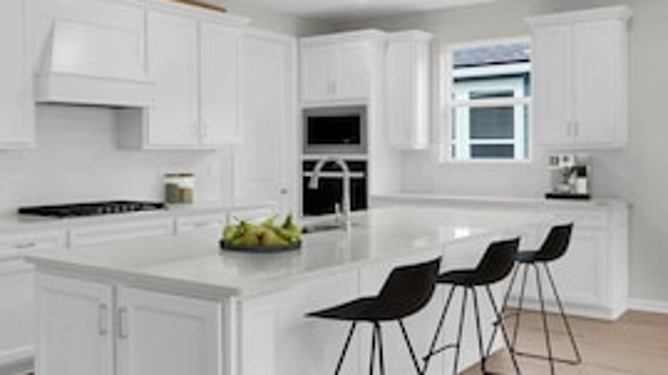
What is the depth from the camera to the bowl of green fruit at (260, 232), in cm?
310.9
